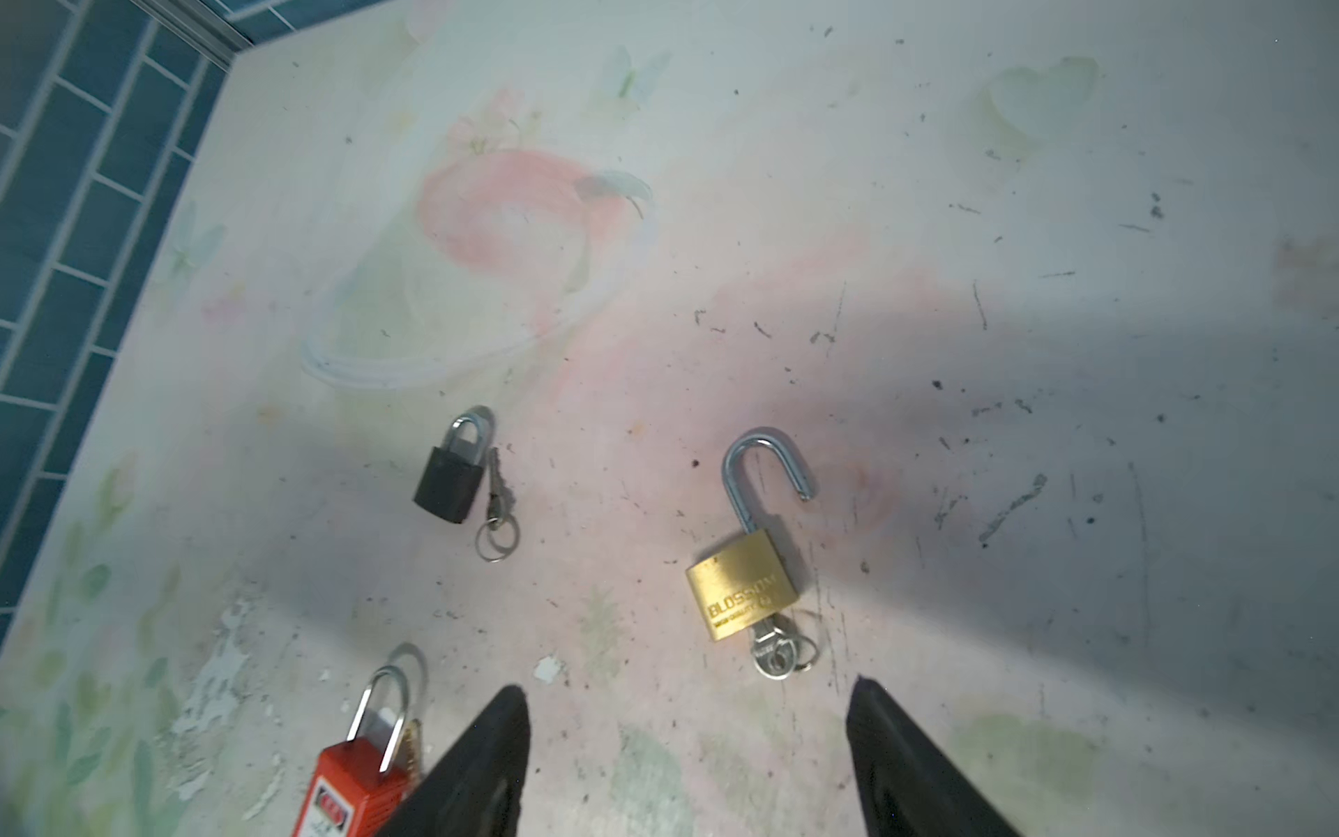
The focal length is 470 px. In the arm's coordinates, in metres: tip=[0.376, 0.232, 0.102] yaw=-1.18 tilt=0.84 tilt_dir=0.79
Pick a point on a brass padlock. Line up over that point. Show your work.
Brass padlock: at (741, 585)
Where the gripper would land: (771, 653)
Gap right in the picture ≈ -0.008 m
Gap up in the picture ≈ 0.023 m
Picture right, in the arm's axes = (cos(yaw), sin(yaw)) = (cos(-1.18), sin(-1.18)) = (0.381, -0.925)
Picture up, in the arm's axes = (-sin(yaw), cos(yaw)) = (0.925, 0.381)
Move = gap right * picture right + gap up * picture up = -0.008 * (0.381, -0.925) + 0.023 * (0.925, 0.381) = (0.018, 0.016) m
New position = tip + move = (0.376, 0.232) + (0.018, 0.016) = (0.394, 0.248) m
Distance to move = sqrt(0.018^2 + 0.016^2) = 0.024 m
Lined up already (within 0.02 m)? 0.024 >= 0.02, so no
